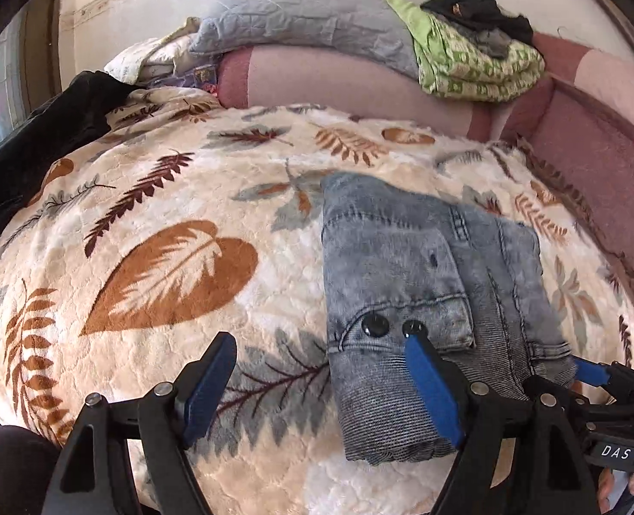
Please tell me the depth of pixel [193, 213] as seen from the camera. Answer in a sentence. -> Measured from the camera, pixel [193, 213] is 0.246 meters away.
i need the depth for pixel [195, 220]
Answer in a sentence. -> From where the picture was taken, pixel [195, 220] is about 0.236 meters away.
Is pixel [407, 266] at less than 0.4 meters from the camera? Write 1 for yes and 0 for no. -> 1
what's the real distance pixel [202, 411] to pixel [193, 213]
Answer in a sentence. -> The straight-line distance between pixel [202, 411] and pixel [193, 213] is 0.221 meters.
